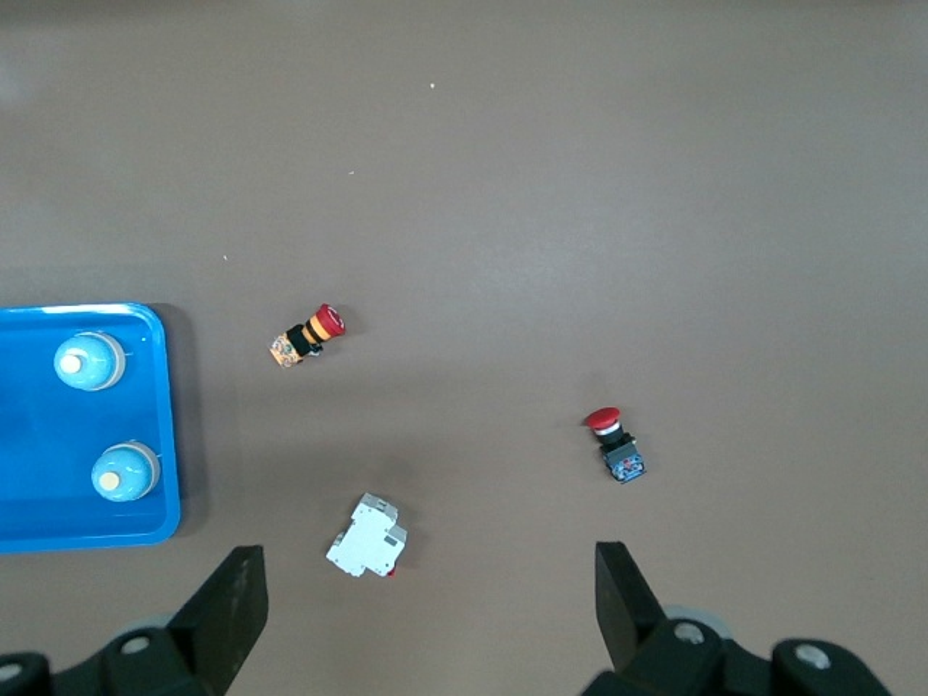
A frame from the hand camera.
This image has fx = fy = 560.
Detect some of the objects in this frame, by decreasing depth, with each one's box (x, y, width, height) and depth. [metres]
blue tray: [0, 303, 180, 249]; 0.627 m
blue toy figure: [586, 407, 59, 76]; 0.607 m
white toy figure: [326, 493, 80, 84]; 0.605 m
yellow black toy figure: [270, 303, 75, 64]; 0.595 m
light blue bottle: [91, 442, 69, 60]; 0.583 m
light blue bottle: [54, 332, 72, 60]; 0.583 m

